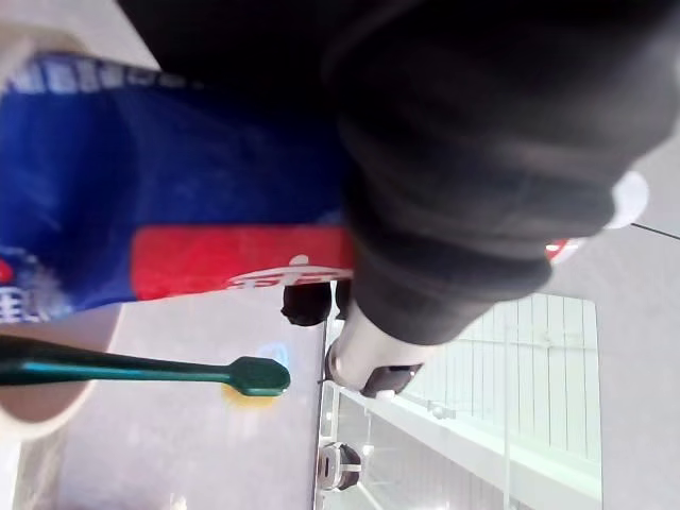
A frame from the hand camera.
[INFO] tube pixel: (181, 181)
[INFO] pixel of the green toothbrush: (137, 370)
